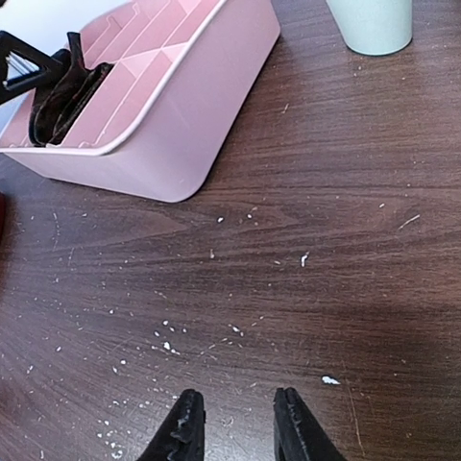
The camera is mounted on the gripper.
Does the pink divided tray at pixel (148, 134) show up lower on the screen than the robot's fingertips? No.
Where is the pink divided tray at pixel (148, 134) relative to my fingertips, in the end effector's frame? Left by 0.050 m / up by 0.066 m / forward by 0.121 m.
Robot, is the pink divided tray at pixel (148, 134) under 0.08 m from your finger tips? No.
